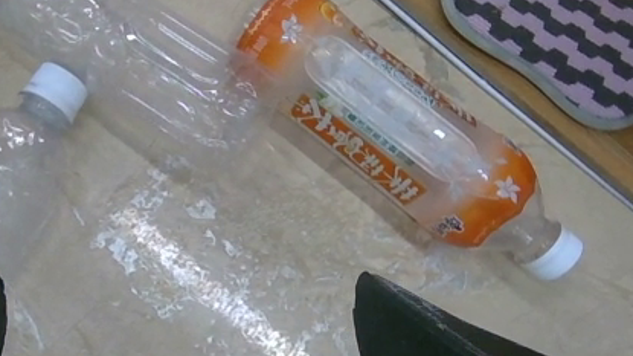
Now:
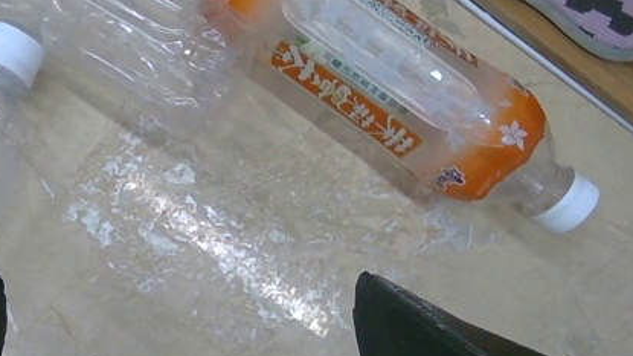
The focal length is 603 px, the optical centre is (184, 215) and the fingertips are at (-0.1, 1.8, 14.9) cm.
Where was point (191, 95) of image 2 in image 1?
[220, 138]
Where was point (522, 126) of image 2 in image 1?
[515, 181]
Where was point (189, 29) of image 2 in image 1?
[224, 80]
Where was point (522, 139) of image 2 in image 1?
[515, 194]
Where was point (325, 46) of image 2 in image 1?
[342, 101]
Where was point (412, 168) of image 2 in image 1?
[415, 215]
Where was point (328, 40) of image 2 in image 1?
[345, 96]
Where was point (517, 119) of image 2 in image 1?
[511, 176]
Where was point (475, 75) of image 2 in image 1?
[474, 134]
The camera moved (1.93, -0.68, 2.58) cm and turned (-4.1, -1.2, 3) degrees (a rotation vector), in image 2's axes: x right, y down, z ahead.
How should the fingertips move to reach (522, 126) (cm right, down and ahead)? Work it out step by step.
Same point in image 1: (515, 181)
Lens distortion: small
Without the rotation = (515, 181) rotated by (4.1, 1.2, -3) degrees = (531, 119)
Shift in x = 531 - 522 = 9 px, too small to triangulate
Depth by eye ≈ 27.3 cm
Right of the camera ≈ 15.5 cm
Down from the camera ≈ -4.1 cm
From the fingertips = (right, down, depth) - fingertips = (15.5, -4.1, 27.3) - (-0.1, 1.8, 14.9) = (15.6, -5.9, 12.4) cm
Between the fingers? no
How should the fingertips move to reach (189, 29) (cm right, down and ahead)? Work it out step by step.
Same point in image 1: (224, 80)
Lens distortion: small
Without the rotation = (224, 80) rotated by (4.1, 1.2, -3) degrees = (229, 31)
Shift in x = 229 - 189 = 40 px
Pixels from centre = 229 - 184 = 45 px
Depth = (focal length · move right - pixels from centre · move ahead) / shift = (603 · 1.93 - 45 · 2.58) / 40 = (1163.79 - 116.1) / 40 = 1047.69 / 40 = 26.2 cm
Right of the camera = (x - centre x) · depth / focal length = (189 - 184) · 26.2 / 603 = 0.2 cm
Down from the camera = (y - centre y) · depth / focal length = (29 - 215) · 26.2 / 603 = -8.1 cm
From the fingertips = (right, down, depth) - fingertips = (0.2, -8.1, 26.2) - (-0.1, 1.8, 14.9) = (0.3, -9.9, 11.3) cm
Between the fingers? no
